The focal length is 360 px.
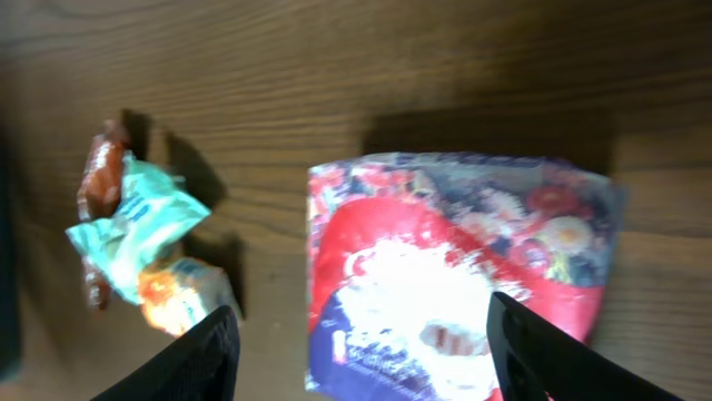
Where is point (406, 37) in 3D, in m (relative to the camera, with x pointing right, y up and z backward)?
(0.030, 0.091, -0.203)

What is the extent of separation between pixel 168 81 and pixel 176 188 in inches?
3.78

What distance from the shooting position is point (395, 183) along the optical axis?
0.153 m

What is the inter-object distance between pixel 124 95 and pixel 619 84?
36.2 cm

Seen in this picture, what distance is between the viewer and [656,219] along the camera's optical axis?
0.157 meters

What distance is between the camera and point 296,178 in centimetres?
24.2

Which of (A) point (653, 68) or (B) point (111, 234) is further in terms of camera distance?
(B) point (111, 234)

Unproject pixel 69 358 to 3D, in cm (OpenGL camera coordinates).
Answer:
(-30.9, -17.4, -39.0)

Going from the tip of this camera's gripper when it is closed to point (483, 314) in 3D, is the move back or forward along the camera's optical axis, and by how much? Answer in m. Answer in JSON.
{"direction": "forward", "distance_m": 0.038}

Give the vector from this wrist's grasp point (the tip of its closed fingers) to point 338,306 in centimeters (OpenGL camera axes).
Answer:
(-0.6, -1.5, -7.1)

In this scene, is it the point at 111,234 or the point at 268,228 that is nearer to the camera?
the point at 268,228

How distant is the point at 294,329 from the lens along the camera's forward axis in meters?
0.251

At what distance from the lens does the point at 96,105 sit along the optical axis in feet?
1.110

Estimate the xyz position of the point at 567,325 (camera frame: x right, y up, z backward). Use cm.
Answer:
(7.4, -4.3, -12.2)

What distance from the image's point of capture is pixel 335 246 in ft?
0.544

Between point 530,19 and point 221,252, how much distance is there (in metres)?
0.249

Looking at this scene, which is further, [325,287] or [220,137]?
[220,137]

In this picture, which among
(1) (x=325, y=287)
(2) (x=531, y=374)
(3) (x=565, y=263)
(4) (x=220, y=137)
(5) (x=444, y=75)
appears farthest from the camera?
(4) (x=220, y=137)

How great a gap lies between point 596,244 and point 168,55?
0.315 metres

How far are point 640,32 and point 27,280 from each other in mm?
597

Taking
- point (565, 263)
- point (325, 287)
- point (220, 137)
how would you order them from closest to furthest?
1. point (565, 263)
2. point (325, 287)
3. point (220, 137)

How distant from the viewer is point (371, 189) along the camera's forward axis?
0.159 metres

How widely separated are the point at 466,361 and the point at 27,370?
0.549 m

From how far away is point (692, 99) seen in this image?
0.150 meters

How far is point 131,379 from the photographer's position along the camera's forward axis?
2.41 inches

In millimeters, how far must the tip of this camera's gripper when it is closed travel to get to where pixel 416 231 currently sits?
63

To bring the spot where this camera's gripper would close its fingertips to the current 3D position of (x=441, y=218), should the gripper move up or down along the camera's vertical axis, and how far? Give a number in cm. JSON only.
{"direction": "up", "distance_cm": 2.7}
